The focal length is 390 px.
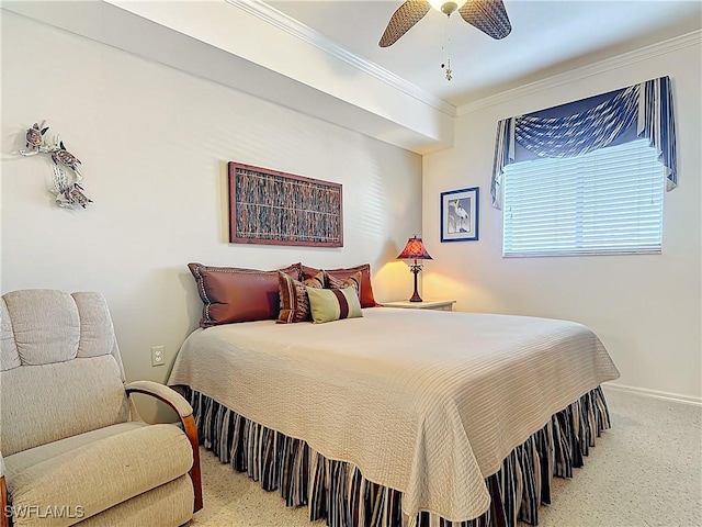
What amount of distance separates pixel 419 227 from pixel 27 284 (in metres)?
3.62

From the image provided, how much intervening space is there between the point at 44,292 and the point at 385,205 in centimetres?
305

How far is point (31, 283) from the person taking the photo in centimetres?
199

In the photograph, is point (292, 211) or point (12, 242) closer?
point (12, 242)

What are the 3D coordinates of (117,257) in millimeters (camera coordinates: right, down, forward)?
(-1377, -36, 2283)

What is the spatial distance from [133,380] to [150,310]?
0.43 metres

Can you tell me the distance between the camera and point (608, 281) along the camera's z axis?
3.29m

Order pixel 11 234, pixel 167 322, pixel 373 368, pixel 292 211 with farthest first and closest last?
pixel 292 211 > pixel 167 322 > pixel 11 234 > pixel 373 368

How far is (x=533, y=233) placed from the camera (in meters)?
3.76

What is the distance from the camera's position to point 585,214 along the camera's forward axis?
344 centimetres

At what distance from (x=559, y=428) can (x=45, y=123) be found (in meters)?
3.07

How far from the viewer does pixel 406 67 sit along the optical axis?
3266 millimetres

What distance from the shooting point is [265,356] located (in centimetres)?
189

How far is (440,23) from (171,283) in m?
2.53

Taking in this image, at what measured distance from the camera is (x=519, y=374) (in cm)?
157

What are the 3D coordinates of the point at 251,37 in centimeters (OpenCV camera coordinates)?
(-63, -144, 246)

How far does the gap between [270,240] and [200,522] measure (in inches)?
75.0

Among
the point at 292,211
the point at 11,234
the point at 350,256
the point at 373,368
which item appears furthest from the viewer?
the point at 350,256

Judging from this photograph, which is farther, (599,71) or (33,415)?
(599,71)

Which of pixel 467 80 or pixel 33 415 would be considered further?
pixel 467 80

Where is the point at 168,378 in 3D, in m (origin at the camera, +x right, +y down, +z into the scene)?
(-1.18, 0.74, 2.49)

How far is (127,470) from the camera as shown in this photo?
1347mm

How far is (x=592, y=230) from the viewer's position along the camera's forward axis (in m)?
3.39
